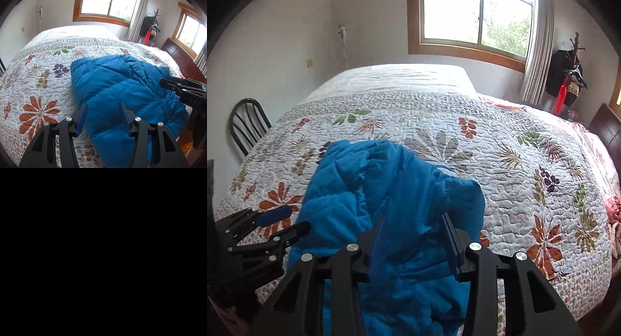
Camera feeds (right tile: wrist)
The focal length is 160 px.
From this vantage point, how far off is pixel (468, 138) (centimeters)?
38 centimeters
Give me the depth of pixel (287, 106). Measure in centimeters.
103 centimeters
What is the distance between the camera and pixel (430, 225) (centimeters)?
14 centimeters
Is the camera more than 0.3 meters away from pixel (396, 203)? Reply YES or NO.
NO
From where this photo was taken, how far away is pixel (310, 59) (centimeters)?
107 centimeters
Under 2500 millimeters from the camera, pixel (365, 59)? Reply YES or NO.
YES
